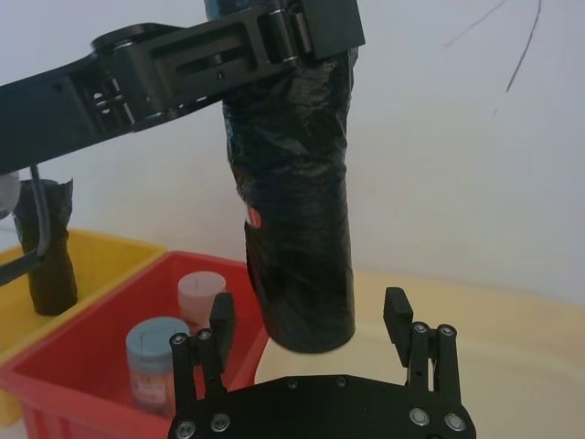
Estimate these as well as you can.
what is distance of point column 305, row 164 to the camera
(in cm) 13.5 centimetres
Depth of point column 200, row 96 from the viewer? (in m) 0.112 metres
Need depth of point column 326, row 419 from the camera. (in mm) 101 millimetres
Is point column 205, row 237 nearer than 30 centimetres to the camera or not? No
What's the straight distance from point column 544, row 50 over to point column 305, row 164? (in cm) 31.8 centimetres
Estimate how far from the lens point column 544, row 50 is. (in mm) 320 millimetres
